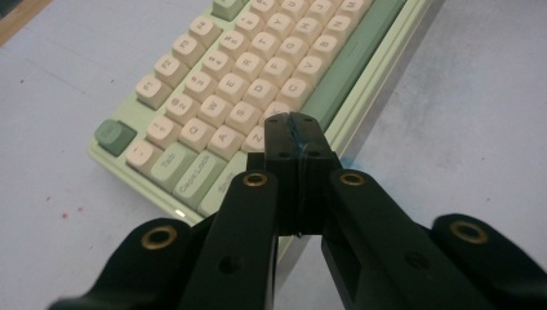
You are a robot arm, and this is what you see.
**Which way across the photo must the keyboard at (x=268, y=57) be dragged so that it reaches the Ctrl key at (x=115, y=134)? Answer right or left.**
left

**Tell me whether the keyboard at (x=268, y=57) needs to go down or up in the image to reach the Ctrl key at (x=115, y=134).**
down

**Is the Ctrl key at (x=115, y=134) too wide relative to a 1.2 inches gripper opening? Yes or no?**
no

